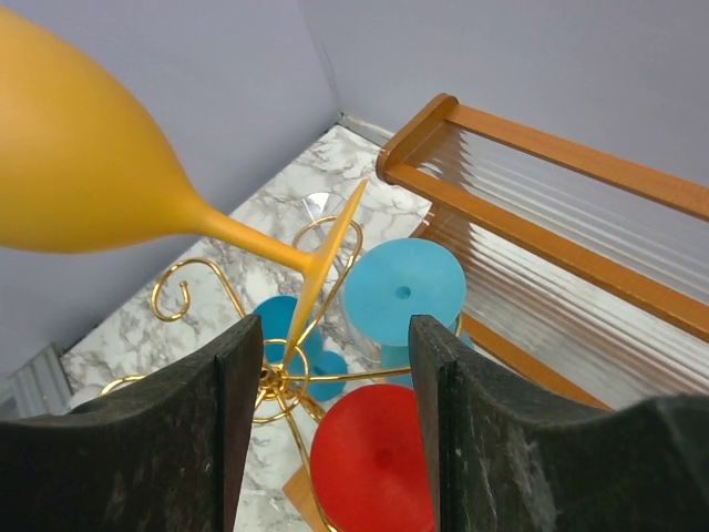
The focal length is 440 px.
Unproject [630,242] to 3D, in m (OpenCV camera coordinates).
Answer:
(0.216, -0.020, 0.341)

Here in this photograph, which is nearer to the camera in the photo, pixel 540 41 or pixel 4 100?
pixel 4 100

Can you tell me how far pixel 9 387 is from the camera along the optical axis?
78.6 cm

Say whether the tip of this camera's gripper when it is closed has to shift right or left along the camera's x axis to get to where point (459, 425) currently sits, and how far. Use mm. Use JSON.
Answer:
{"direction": "right", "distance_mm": 27}

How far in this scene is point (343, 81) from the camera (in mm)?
867

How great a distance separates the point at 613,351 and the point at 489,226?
321mm

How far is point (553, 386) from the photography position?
38.4 cm

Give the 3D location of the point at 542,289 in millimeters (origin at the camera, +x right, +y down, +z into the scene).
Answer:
(256, 30, 600)

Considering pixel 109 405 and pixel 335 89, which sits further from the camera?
pixel 335 89

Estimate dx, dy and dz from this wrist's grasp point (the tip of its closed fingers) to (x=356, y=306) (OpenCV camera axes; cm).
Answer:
(0.7, 0.5, 12.1)

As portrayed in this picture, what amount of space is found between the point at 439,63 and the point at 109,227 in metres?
0.589

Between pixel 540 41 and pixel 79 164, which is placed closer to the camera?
pixel 79 164

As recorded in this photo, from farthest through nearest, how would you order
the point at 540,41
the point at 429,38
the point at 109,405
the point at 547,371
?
the point at 429,38, the point at 540,41, the point at 547,371, the point at 109,405

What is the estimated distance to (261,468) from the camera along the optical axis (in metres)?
0.578

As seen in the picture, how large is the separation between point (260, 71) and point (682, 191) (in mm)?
717

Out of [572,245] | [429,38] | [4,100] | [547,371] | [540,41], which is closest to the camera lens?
[4,100]

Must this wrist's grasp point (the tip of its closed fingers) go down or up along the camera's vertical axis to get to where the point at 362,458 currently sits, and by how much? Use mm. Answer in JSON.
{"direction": "down", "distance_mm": 78}

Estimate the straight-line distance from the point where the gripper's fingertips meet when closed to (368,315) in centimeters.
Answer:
11.8

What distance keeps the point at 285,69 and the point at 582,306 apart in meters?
0.667

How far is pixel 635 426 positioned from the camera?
3.8cm

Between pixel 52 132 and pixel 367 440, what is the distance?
0.188m

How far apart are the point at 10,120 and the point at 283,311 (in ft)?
1.336

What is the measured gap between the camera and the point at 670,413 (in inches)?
1.35

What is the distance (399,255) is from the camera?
28.2 cm

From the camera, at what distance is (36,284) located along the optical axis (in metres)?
0.741

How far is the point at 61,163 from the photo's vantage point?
0.136 metres

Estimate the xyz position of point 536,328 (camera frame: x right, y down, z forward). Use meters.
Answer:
(0.238, 0.080, 0.575)
